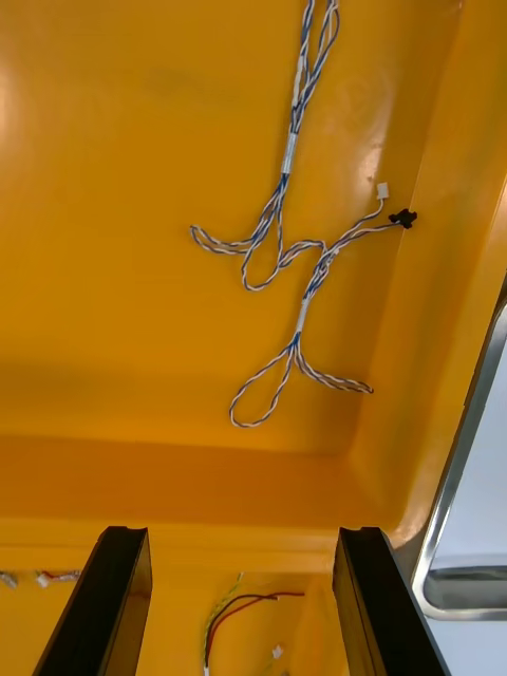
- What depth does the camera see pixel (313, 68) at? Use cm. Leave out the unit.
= 20.8
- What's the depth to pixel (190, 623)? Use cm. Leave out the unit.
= 31.6
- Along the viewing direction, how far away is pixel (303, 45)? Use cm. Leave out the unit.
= 20.5
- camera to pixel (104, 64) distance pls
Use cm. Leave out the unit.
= 19.8
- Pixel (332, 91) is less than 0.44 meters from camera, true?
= Yep.
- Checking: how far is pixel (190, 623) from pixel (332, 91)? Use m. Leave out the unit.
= 0.372
